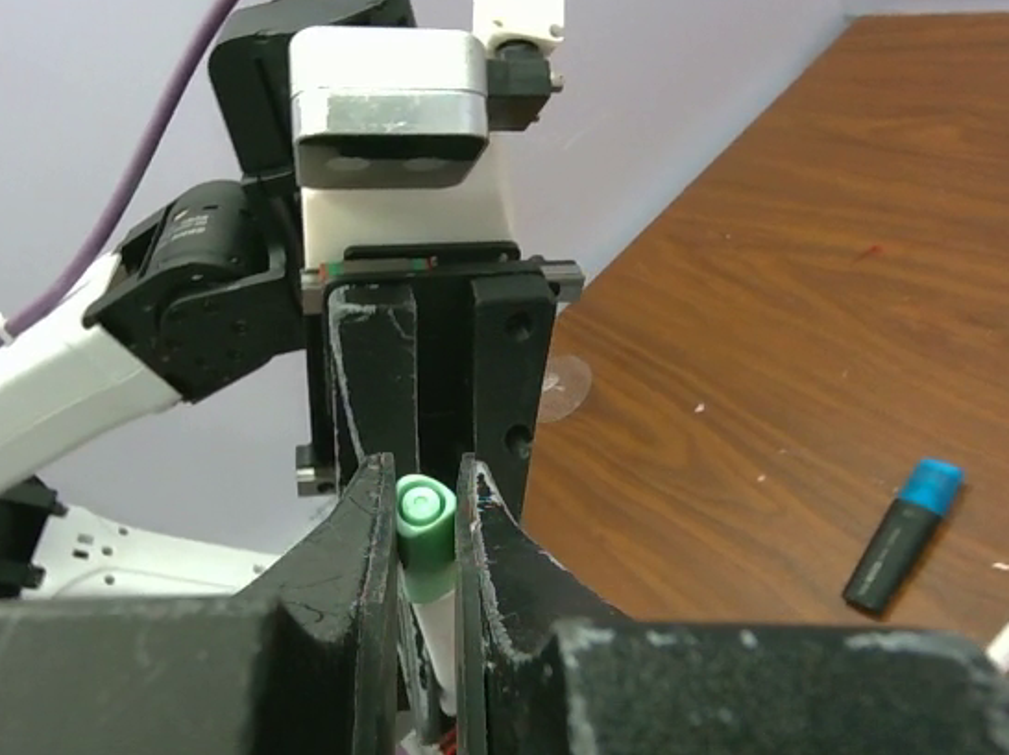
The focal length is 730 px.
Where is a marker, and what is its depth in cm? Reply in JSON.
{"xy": [904, 534], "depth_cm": 41.6}
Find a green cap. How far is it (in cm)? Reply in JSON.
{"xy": [424, 499], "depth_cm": 12.2}
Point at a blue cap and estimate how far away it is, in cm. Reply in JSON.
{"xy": [932, 484], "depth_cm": 42.4}
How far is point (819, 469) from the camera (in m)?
0.482
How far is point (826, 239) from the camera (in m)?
0.584
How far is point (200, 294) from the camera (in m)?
0.261
